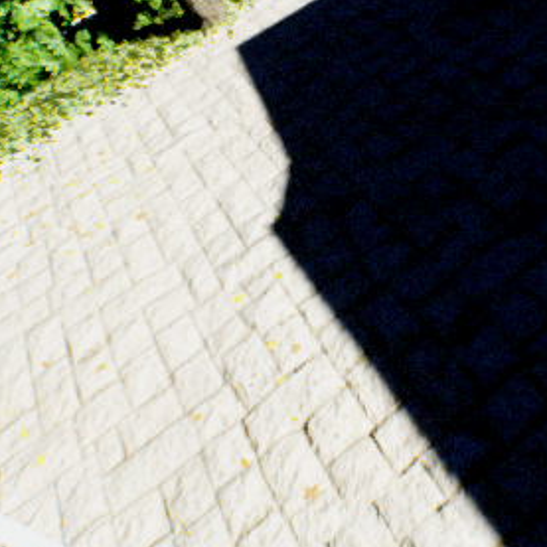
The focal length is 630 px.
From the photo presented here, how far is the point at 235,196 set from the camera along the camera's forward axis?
704cm

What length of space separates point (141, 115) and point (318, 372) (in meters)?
5.34

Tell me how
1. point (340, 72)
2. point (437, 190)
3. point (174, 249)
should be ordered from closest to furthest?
1. point (437, 190)
2. point (174, 249)
3. point (340, 72)

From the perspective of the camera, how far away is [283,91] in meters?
7.95

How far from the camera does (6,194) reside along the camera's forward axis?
9.12 metres

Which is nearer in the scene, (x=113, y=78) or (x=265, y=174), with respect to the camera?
(x=265, y=174)

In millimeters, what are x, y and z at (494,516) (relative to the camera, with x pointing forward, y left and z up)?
(4057, -1385, -1451)

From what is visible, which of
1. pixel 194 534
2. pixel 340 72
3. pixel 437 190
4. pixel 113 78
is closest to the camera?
pixel 194 534

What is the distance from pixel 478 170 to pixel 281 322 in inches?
90.4

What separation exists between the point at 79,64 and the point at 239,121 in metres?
4.50

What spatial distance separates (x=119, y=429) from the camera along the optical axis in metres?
5.80

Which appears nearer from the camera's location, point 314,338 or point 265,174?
point 314,338

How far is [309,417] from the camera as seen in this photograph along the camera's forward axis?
16.6 ft

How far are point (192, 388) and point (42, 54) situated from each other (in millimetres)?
7446

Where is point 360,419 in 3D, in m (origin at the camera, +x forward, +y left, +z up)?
(4.84, -0.67, -1.02)

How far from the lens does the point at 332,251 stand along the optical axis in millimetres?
5929

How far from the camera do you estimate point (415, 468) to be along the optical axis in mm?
4447

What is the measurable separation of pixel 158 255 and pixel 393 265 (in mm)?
2654

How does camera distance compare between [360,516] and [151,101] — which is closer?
[360,516]

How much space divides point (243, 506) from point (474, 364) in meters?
1.89

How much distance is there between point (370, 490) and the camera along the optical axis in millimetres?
4517

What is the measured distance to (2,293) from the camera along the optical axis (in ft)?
25.3

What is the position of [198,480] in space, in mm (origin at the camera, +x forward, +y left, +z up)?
(5172, 489, -1448)
